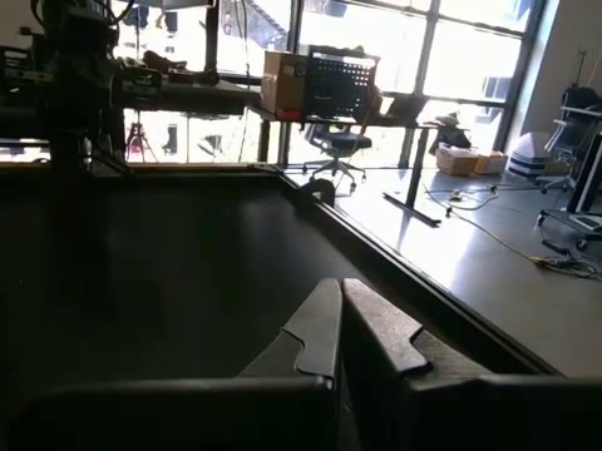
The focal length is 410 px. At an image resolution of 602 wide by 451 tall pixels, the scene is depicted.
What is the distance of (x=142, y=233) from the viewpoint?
533mm

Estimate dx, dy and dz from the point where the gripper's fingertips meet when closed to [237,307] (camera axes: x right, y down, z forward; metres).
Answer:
(-0.074, 0.062, 0.292)

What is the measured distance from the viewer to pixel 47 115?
0.599 m

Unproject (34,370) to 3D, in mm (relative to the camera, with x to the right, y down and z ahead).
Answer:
(-193, 105, 296)

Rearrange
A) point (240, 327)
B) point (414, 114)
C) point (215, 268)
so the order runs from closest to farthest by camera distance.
point (240, 327), point (215, 268), point (414, 114)

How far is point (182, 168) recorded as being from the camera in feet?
2.645

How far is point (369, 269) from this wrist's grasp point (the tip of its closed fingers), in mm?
413

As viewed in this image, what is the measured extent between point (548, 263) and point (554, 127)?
10.325 feet

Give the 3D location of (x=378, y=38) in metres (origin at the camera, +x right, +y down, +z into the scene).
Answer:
(0.828, -2.009, 4.356)

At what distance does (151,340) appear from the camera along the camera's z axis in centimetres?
34.1

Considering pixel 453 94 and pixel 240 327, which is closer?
pixel 240 327

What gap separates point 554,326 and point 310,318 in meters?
2.459

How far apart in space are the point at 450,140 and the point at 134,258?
5.293m

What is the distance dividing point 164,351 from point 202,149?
137.74 inches

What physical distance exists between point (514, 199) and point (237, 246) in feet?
14.880

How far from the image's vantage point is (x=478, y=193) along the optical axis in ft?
14.266

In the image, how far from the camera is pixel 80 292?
0.392 meters

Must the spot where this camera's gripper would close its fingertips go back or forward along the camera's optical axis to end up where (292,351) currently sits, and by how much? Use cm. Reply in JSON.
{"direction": "back", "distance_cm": 4.2}

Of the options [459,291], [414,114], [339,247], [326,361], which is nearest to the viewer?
[326,361]

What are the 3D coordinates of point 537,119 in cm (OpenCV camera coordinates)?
(301.2, -134.9, 512.6)

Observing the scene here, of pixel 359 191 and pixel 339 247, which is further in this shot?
pixel 359 191

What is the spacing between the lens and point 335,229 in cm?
61.2

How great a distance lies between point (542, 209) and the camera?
3.756 meters

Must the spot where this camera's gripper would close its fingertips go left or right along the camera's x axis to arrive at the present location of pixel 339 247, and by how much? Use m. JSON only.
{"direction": "right", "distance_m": 0.041}

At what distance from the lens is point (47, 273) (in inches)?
16.37

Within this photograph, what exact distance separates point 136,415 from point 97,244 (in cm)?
50.8

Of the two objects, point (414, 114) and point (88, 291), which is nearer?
point (88, 291)
